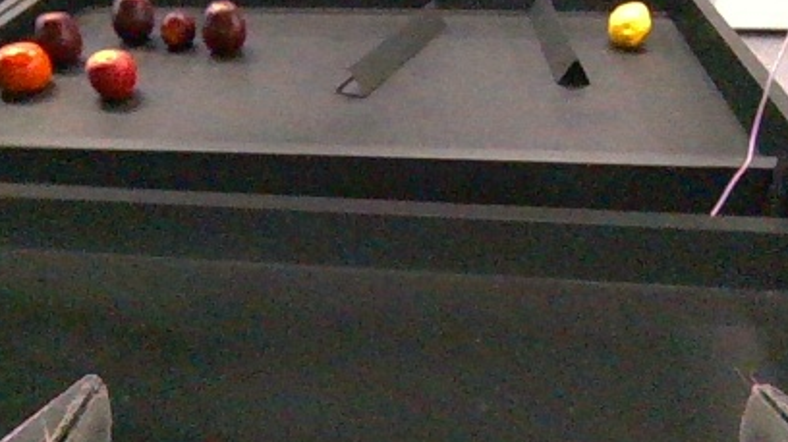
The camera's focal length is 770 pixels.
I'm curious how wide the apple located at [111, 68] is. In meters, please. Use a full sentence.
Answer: A grasp on the apple located at [111, 68] requires a jaw opening of about 0.070 meters.
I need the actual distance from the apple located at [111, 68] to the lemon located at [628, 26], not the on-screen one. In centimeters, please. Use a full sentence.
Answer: The straight-line distance between the apple located at [111, 68] and the lemon located at [628, 26] is 81.8 centimeters.
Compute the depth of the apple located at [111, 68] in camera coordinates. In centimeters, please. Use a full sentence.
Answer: The distance between the lens and the apple located at [111, 68] is 113.0 centimeters.
